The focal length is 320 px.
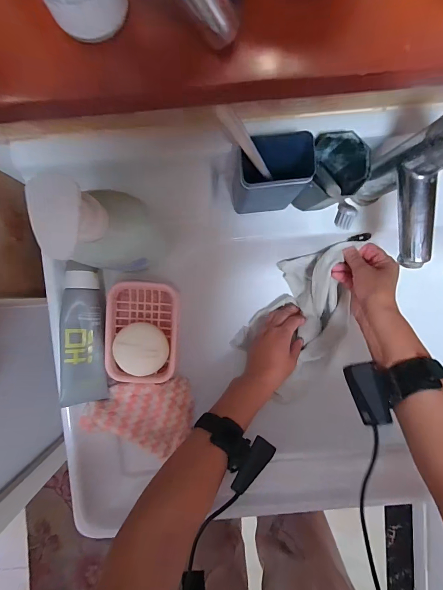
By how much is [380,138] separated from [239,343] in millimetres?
330

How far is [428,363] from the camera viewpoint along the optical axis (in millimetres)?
340

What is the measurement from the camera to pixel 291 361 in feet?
1.516

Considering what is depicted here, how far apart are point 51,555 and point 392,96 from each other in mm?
1581

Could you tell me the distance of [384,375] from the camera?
0.355 meters

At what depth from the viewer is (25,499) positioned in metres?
0.610

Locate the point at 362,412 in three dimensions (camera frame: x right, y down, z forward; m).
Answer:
(0.161, 0.134, 0.359)

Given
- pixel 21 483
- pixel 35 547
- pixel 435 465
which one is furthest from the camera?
pixel 35 547

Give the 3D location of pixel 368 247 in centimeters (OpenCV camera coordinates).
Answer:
(20.6, -6.5, 45.8)

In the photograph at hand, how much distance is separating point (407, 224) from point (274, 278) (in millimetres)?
229

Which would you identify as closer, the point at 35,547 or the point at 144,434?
the point at 144,434

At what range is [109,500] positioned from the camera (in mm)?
381

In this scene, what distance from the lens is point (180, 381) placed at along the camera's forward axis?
0.423 m

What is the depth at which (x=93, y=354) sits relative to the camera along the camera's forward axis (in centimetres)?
38.1

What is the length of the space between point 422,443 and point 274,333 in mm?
214

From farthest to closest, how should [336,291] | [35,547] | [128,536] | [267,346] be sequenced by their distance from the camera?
[35,547] > [336,291] > [267,346] > [128,536]

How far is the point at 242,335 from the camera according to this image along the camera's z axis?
528 mm

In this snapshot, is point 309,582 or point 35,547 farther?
point 35,547

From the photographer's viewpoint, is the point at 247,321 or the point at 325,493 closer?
the point at 325,493

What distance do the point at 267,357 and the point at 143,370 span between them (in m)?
0.175

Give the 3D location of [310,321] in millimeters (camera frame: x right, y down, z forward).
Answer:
(141, 43, 510)

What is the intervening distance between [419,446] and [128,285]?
14.37 inches

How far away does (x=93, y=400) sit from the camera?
0.382 metres
